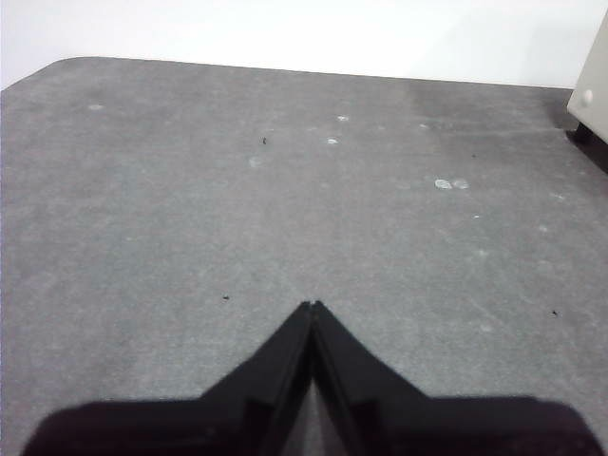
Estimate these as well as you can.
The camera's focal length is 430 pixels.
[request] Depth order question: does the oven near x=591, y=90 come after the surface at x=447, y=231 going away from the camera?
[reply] Yes.
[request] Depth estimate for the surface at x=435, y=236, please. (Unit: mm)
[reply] That's 357 millimetres.
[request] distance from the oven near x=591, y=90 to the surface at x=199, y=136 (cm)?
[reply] It comes to 44.6 centimetres.
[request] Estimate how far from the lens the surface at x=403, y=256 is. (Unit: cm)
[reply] About 33.4 centimetres from the camera.
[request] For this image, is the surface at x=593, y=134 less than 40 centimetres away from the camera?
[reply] No.
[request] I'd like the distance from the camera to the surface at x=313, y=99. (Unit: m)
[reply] 0.595 metres.
